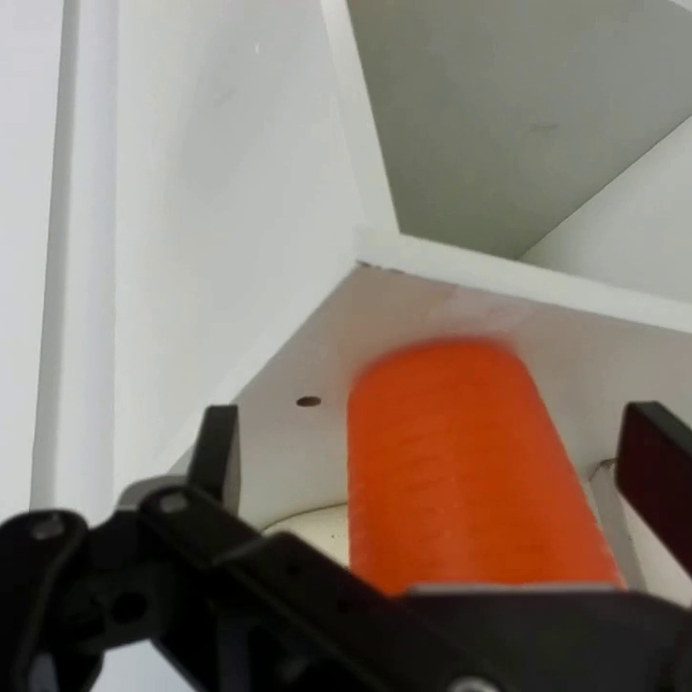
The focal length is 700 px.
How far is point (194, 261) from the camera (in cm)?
33.7
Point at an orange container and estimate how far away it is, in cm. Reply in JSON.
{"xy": [471, 512], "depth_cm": 16.9}
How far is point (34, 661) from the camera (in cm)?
8.4
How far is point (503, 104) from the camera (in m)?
0.477
